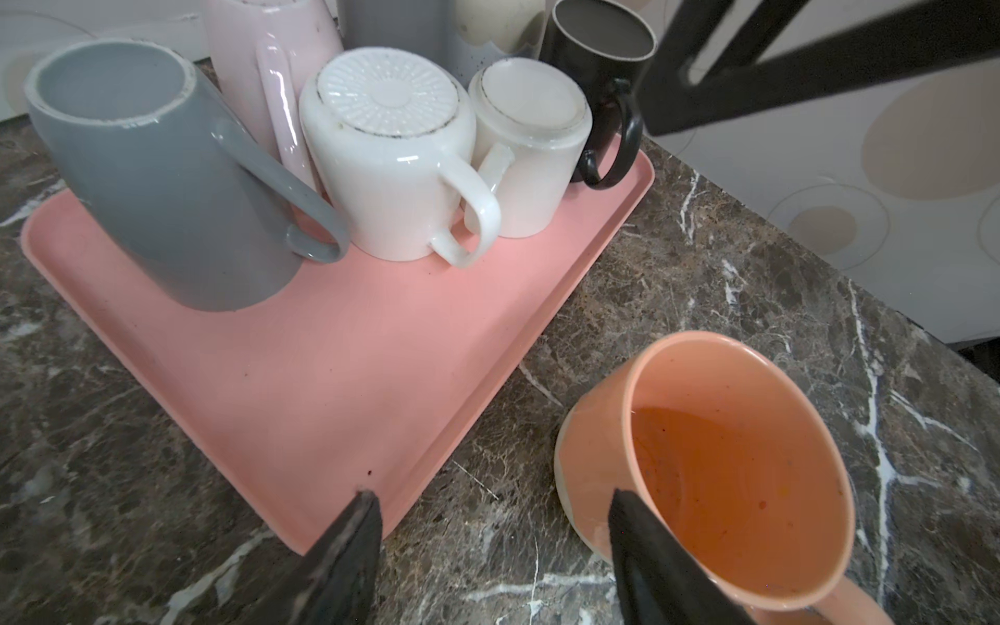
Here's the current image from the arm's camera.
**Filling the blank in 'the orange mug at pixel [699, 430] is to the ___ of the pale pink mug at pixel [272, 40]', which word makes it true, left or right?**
right

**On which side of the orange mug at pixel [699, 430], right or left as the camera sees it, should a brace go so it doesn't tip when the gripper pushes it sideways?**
right

